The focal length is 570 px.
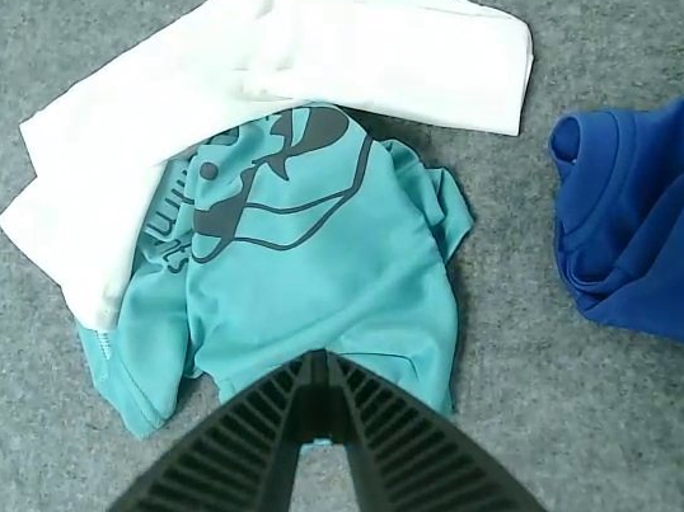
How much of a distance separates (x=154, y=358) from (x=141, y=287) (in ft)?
0.13

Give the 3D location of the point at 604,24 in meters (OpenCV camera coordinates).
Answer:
(0.137, -0.121, 0.300)

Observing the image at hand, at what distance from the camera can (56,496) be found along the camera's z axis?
1.146 feet

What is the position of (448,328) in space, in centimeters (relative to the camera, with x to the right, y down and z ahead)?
(5.2, 3.5, 27.7)

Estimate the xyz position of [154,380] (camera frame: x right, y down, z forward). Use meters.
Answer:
(-0.101, 0.067, 0.311)

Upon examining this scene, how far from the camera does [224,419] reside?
105 mm

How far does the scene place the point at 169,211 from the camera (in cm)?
31.3

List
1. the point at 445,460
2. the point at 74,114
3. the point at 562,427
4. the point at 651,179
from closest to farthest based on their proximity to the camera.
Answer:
the point at 445,460
the point at 651,179
the point at 562,427
the point at 74,114

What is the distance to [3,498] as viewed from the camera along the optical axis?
0.36 m

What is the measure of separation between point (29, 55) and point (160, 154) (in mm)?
187

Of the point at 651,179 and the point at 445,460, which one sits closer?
the point at 445,460

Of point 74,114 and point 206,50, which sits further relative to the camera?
point 74,114

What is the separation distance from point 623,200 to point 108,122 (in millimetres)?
274

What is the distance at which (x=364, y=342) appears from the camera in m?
0.28

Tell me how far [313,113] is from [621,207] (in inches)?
6.12

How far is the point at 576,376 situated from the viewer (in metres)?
0.28

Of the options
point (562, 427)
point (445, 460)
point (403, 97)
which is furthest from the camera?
point (403, 97)

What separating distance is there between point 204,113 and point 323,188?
0.08 meters

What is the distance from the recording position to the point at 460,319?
0.30 metres

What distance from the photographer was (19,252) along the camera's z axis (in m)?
0.39

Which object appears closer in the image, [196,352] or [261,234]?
[261,234]

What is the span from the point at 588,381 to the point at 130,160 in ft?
0.85

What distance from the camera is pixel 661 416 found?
10.43 inches
